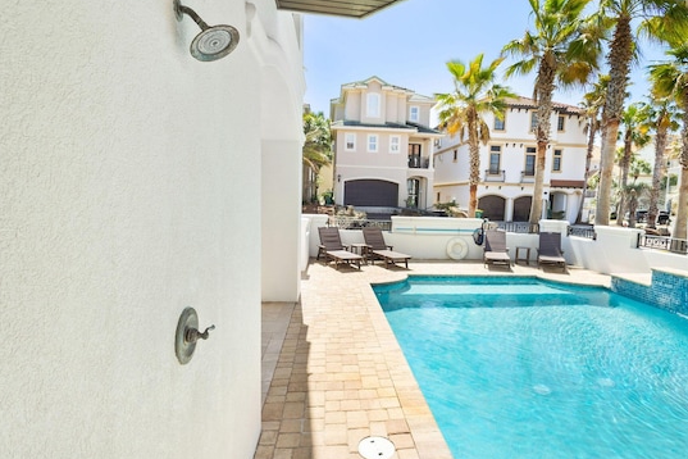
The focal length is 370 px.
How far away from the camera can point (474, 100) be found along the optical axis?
18.0 m

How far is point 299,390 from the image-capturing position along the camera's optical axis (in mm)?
4778

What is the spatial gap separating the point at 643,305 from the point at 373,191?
63.3 feet

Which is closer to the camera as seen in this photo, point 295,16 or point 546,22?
point 295,16

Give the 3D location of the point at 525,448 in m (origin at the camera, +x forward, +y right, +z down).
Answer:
(4.32, 2.23, 2.66)

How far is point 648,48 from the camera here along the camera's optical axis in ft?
43.3

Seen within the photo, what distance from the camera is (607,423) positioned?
4787mm

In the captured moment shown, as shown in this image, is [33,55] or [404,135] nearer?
[33,55]

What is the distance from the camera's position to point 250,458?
3.44 meters

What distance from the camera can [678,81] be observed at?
14.5m

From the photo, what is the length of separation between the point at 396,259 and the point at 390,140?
15824mm

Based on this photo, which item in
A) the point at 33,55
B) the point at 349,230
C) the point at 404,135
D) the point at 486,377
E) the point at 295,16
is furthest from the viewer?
the point at 404,135

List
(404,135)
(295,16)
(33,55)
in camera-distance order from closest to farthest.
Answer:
1. (33,55)
2. (295,16)
3. (404,135)

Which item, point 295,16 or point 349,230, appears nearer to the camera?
point 295,16

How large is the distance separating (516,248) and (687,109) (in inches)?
365

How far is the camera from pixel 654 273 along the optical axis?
1010cm

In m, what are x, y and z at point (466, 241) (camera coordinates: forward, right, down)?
(14.62, 5.02, 0.49)

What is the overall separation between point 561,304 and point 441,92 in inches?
513

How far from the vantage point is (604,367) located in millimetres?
6358

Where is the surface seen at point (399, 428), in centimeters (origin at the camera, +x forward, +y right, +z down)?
(393, 61, 215)

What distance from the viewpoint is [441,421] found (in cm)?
489

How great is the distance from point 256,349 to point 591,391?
17.3 feet

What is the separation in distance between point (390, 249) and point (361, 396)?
9425 mm
